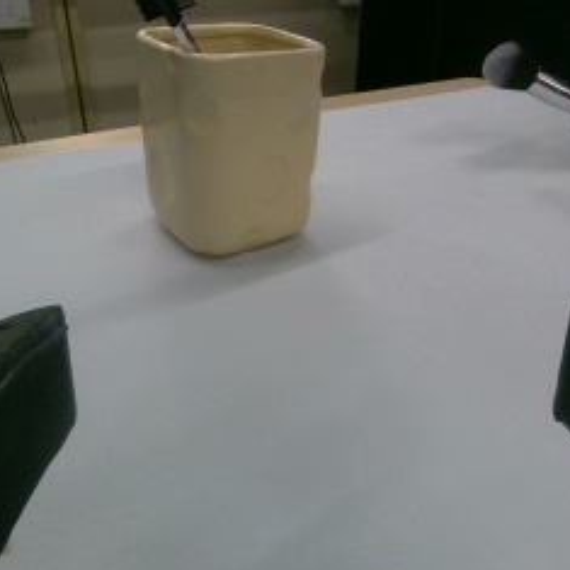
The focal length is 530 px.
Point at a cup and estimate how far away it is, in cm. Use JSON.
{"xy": [231, 95], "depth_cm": 24.4}
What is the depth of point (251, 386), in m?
0.222
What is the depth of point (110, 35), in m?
1.398
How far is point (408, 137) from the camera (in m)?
0.480
